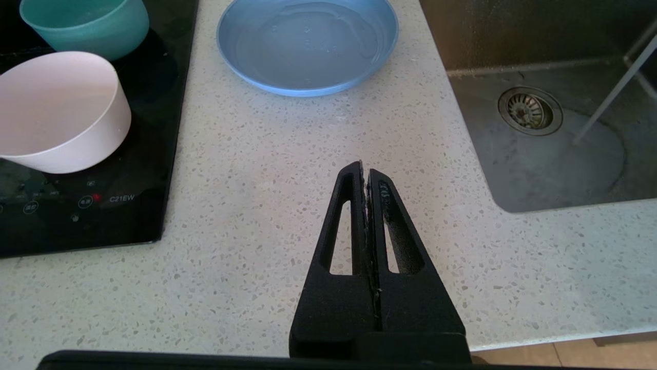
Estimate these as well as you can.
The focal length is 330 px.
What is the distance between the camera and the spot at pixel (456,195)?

about 30.2cm

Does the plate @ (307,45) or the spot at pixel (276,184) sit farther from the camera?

the plate @ (307,45)

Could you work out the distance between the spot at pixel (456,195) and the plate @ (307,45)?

about 24.4cm

